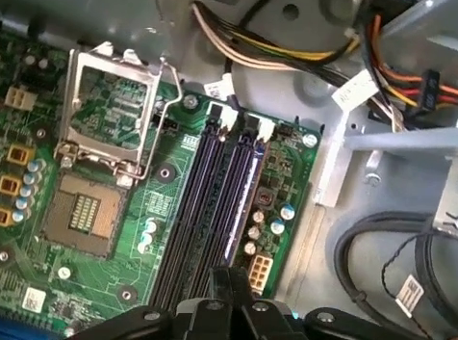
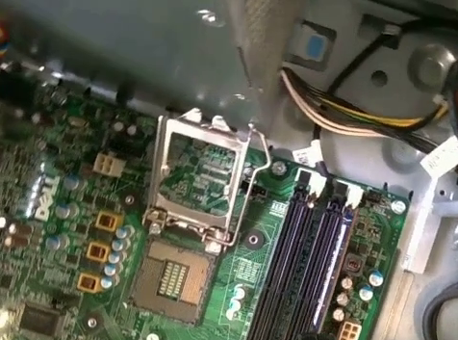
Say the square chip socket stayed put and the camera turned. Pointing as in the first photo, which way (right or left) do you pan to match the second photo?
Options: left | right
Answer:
left
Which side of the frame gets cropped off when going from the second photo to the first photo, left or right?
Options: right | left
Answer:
left
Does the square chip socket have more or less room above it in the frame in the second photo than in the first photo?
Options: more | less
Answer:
more
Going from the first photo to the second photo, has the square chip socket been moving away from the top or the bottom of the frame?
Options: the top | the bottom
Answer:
the top
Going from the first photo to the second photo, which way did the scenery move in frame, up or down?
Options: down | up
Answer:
down
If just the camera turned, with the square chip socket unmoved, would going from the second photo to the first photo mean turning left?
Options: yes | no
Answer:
no
